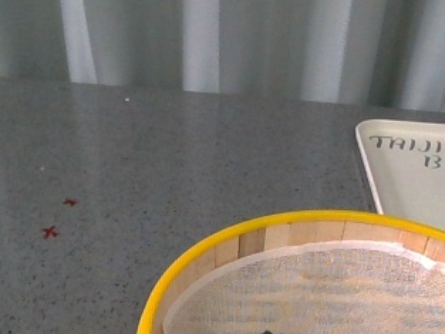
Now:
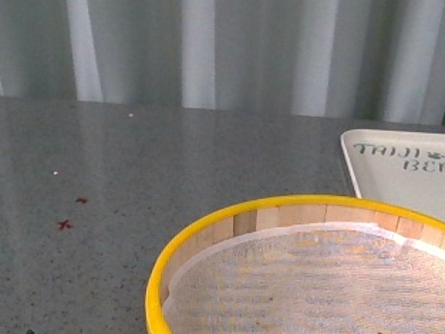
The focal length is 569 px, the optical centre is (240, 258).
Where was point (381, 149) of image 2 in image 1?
[400, 143]
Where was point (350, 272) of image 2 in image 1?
[371, 300]
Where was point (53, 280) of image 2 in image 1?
[34, 302]
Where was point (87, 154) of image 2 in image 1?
[78, 146]
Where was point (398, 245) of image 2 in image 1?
[426, 268]
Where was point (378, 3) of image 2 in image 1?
out of view
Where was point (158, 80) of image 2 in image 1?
[157, 61]
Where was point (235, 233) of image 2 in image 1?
[240, 254]
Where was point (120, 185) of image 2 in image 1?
[113, 184]
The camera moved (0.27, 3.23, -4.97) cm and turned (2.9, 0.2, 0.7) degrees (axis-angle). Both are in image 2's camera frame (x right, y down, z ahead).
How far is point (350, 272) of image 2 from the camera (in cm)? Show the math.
Match in image 1: (371, 300)
Lens distortion: small
Without the rotation = (371, 300) rotated by (-2.9, -0.2, -0.7) degrees = (370, 327)
Shift in y = 327 − 272 = 55 px
Pixels from centre = 327 − 258 = 69 px
Depth = (focal length × move down − pixels from centre × move ahead) ÷ shift = (569 × 3.23 − 69 × (-4.97)) ÷ 55 = (1837.87 − (-342.93)) ÷ 55 = 2180.8 ÷ 55 = 39.7 cm
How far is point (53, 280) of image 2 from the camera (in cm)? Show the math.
Match in image 1: (34, 302)
Lens distortion: small
Without the rotation = (34, 302) rotated by (-2.9, -0.2, -0.7) degrees = (31, 334)
Shift in y = 334 − 280 = 54 px
Pixels from centre = 334 − 258 = 76 px
Depth = (focal length × move down − pixels from centre × move ahead) ÷ shift = (569 × 3.23 − 76 × (-4.97)) ÷ 54 = (1837.87 − (-377.72)) ÷ 54 = 2215.59 ÷ 54 = 41.0 cm
